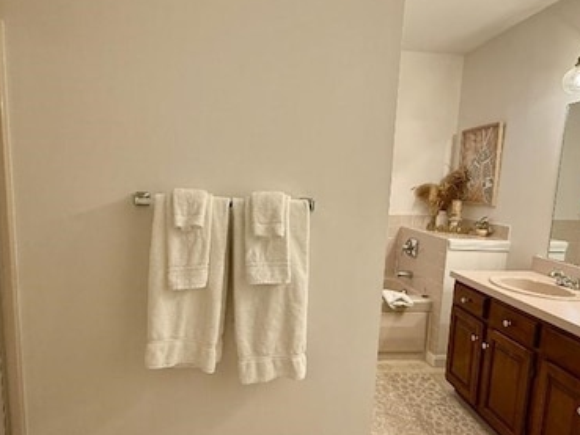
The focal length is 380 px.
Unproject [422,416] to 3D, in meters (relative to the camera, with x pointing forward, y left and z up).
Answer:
(2.22, -0.78, -1.19)

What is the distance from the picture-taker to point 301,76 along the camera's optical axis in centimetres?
145

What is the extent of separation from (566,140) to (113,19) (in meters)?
2.54

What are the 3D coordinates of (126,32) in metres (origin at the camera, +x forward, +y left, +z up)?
(1.38, 0.58, 0.65)

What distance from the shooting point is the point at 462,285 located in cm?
233

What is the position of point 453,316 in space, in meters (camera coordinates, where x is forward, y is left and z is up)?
(2.45, -1.04, -0.64)

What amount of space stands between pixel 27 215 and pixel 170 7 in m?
0.92

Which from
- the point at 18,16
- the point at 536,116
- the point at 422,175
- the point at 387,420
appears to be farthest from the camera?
the point at 422,175

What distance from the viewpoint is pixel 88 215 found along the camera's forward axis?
4.61 feet

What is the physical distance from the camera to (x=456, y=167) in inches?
142

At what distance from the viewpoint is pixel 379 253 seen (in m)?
1.54

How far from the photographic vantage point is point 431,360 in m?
2.89

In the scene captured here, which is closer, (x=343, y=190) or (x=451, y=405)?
(x=343, y=190)

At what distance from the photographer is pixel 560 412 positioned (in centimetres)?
161

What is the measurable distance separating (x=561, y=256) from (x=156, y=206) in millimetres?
2415

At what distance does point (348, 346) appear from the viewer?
1553 mm

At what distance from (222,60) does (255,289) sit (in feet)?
2.77

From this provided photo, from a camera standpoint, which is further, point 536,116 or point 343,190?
point 536,116

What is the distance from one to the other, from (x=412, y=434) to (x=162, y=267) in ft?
5.47

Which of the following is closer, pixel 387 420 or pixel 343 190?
pixel 343 190

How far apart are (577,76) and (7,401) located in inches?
126

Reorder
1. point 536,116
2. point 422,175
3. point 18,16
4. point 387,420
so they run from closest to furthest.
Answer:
point 18,16 < point 387,420 < point 536,116 < point 422,175

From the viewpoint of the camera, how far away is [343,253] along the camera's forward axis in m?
1.51
